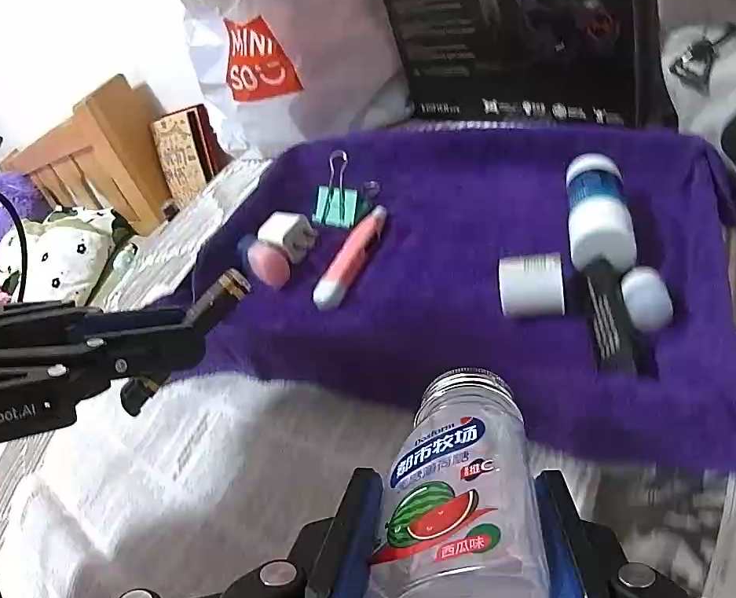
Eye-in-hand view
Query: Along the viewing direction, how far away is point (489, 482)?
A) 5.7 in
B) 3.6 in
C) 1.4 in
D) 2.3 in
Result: B
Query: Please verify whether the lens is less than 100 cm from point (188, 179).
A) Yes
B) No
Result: A
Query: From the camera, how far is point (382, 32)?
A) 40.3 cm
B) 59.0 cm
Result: A
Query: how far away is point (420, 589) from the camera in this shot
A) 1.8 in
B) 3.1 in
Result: B
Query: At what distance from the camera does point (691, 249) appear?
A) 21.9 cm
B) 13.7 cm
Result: A
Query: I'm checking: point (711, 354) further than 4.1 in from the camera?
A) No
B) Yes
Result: B
